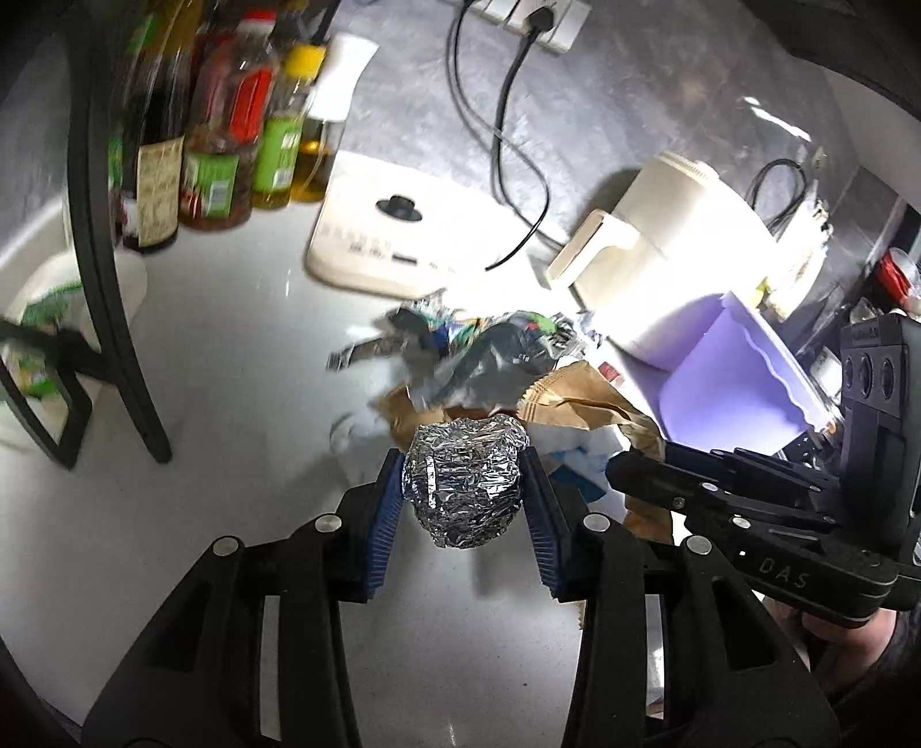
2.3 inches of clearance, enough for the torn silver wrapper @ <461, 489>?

yes

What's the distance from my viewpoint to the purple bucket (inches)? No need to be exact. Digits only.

10

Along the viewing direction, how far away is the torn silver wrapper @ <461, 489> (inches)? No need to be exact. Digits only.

4

